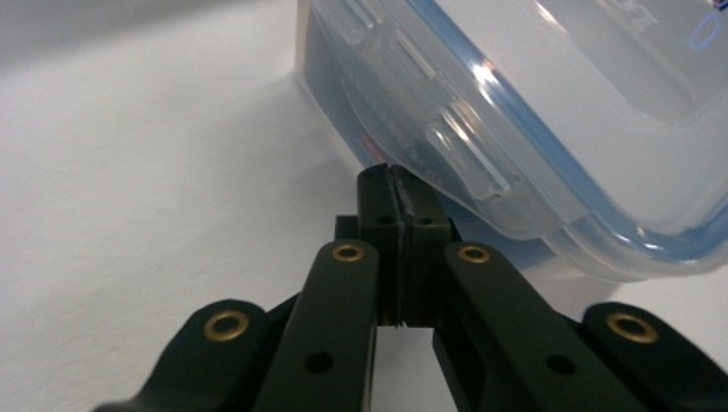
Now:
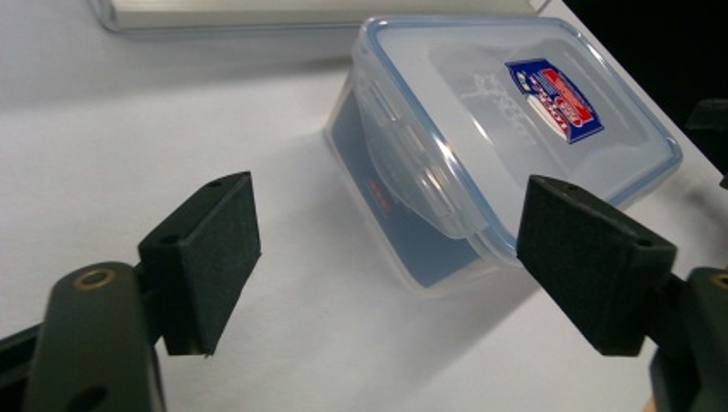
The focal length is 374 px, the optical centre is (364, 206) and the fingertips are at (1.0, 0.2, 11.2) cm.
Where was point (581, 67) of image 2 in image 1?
out of view
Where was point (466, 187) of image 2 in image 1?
[527, 136]
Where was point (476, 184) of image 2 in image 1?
[547, 125]
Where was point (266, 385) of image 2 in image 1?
out of view
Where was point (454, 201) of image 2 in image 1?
[505, 167]
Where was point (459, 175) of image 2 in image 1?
[509, 113]
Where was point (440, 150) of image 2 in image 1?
[465, 67]
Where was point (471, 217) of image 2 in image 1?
[545, 196]
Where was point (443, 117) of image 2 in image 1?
[469, 5]
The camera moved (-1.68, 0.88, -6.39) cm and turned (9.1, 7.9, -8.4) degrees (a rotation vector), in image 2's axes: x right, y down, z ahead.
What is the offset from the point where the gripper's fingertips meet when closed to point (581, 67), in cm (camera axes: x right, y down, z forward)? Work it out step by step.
In image 1: out of view, so can't triangulate
Depth ≈ 21.9 cm
Right of the camera = (x - centre x) * depth / focal length = (581 - 364) * 21.9 / 374 = 12.7 cm
Down from the camera = (y - centre y) * depth / focal length = (67 - 206) * 21.9 / 374 = -8.1 cm
Offset = (right, down, depth) - fingertips = (12.7, -8.1, 21.9) - (1.0, 0.2, 11.2) = (11.7, -8.3, 10.7) cm
Would closing now pinch that exact spot? no
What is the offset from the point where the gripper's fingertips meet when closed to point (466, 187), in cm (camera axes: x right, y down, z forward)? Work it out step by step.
In image 1: (527, 136)
Lens distortion: small
Without the rotation = (527, 136) rotated by (-9.1, -7.9, 8.4) degrees = (471, 217)
Parallax in y = 217 - 187 = 30 px
Pixels from centre = 217 - 206 = 11 px
Depth = (focal length * move down - pixels from centre * move ahead) / parallax = (374 * 0.88 - 11 * (-6.39)) / 30 = (329.12 - (-70.29)) / 30 = 399.41 / 30 = 13.3 cm
Right of the camera = (x - centre x) * depth / focal length = (466 - 364) * 13.3 / 374 = 3.6 cm
Down from the camera = (y - centre y) * depth / focal length = (187 - 206) * 13.3 / 374 = -0.7 cm
Offset = (right, down, depth) - fingertips = (3.6, -0.7, 13.3) - (1.0, 0.2, 11.2) = (2.6, -0.9, 2.1) cm
Would closing now pinch that exact spot? no
